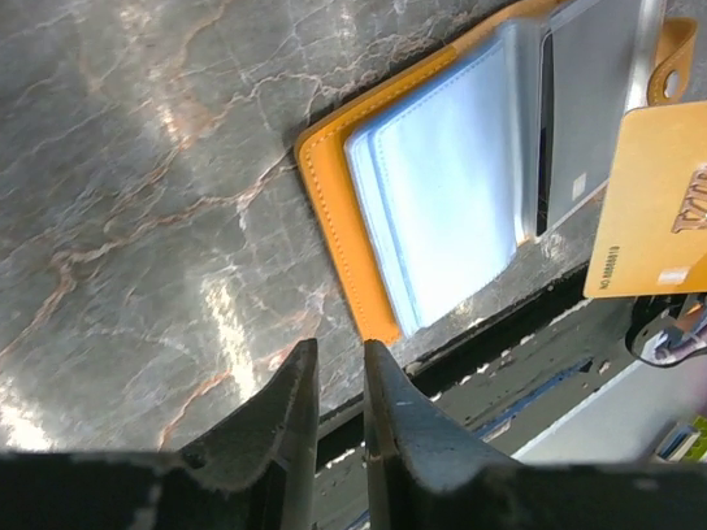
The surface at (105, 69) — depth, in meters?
Roughly 0.12 m from the viewpoint.

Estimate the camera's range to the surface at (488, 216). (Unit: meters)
0.21 m or so.

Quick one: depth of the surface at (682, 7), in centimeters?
About 24 cm from the camera.

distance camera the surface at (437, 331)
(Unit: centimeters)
It's roughly 25 cm from the lens.

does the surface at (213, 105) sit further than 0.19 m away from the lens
no

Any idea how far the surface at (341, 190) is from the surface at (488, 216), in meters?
They're about 0.07 m apart.

